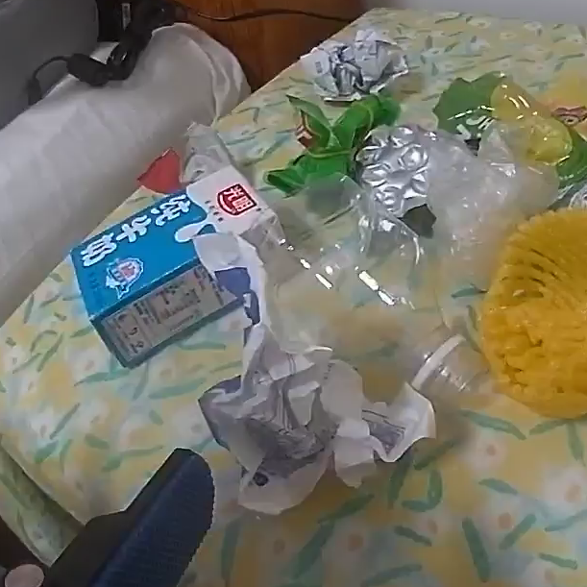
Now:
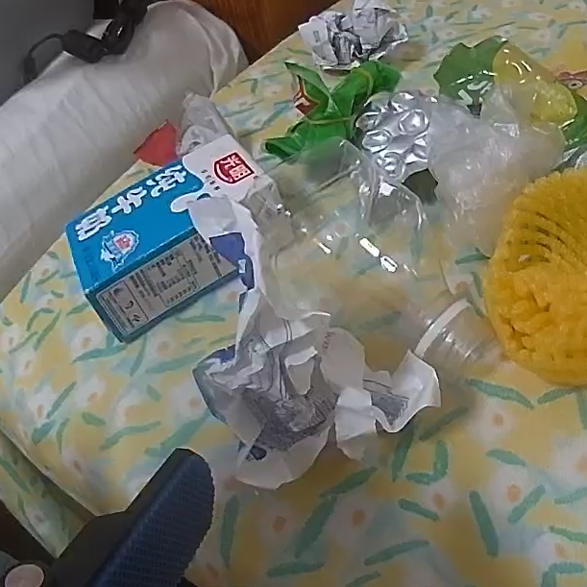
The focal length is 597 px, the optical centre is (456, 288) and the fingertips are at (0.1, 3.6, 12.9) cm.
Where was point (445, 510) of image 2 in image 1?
[438, 536]
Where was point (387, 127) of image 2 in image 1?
[387, 161]
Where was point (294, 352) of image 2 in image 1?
[297, 385]
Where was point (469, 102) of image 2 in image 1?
[467, 137]
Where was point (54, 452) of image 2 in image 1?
[56, 471]
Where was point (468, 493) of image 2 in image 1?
[461, 520]
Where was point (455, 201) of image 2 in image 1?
[452, 237]
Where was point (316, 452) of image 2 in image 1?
[316, 480]
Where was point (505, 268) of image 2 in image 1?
[500, 303]
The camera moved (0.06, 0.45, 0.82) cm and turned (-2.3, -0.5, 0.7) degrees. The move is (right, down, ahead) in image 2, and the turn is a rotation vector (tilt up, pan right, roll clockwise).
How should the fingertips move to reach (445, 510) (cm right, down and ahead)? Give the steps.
In image 1: (438, 536)
Lens distortion: too large to triangulate
Depth ≈ 20.2 cm
Right of the camera ≈ -0.4 cm
Down from the camera ≈ 7.9 cm
From the fingertips = (right, down, depth) − fingertips = (-0.4, 7.9, 20.2) − (0.1, 3.6, 12.9) = (-0.5, 4.3, 7.3) cm
Is that point where the fingertips would close? no
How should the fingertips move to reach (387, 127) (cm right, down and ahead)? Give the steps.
In image 1: (387, 161)
Lens distortion: too large to triangulate
Depth ≈ 31.1 cm
Right of the camera ≈ -3.7 cm
Down from the camera ≈ -8.7 cm
From the fingertips = (right, down, depth) − fingertips = (-3.7, -8.7, 31.1) − (0.1, 3.6, 12.9) = (-3.8, -12.3, 18.2) cm
Is that point where the fingertips would close? no
